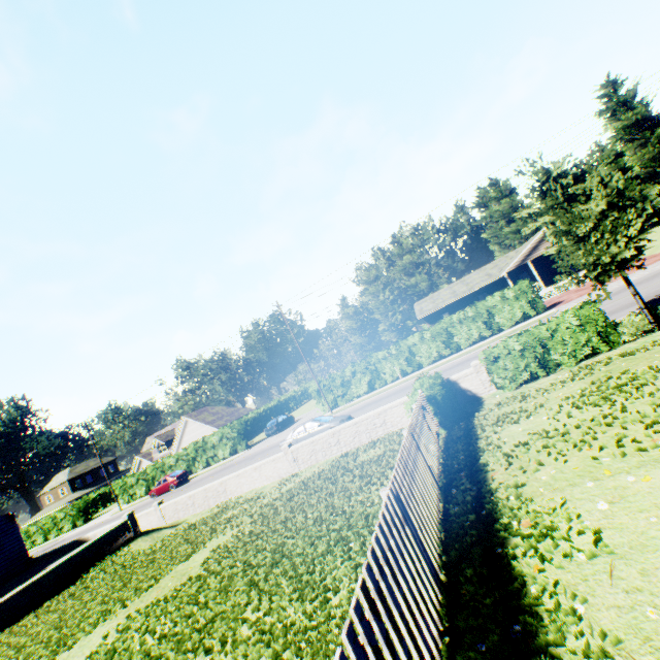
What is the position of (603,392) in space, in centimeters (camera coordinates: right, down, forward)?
(558, 127, 673)

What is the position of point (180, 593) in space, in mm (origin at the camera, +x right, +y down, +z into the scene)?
(-3231, 5714, 7156)

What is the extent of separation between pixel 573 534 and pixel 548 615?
1.03 m

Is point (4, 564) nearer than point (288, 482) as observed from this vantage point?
No

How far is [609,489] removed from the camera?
12.7 feet

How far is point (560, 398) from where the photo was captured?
25.8 ft

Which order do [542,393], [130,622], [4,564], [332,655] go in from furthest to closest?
[4,564], [542,393], [130,622], [332,655]

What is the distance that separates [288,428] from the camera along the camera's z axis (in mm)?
37781

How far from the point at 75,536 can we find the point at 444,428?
47.6m

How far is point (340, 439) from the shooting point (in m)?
15.8

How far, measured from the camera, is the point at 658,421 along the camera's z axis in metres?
4.61

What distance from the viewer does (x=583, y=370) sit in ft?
29.9

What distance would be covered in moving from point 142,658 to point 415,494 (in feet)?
16.2

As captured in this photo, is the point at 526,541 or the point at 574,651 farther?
the point at 526,541

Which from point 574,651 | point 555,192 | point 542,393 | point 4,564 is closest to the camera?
point 574,651

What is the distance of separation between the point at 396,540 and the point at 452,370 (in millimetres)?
20854

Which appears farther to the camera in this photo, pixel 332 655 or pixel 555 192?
pixel 555 192

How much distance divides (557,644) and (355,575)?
286cm

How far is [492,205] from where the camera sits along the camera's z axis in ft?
262

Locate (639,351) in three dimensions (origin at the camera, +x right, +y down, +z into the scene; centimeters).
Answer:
(880, 60, 938)

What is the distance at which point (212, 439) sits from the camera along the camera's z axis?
38.3 meters

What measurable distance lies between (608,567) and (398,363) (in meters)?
27.9

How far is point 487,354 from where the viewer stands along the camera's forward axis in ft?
41.6
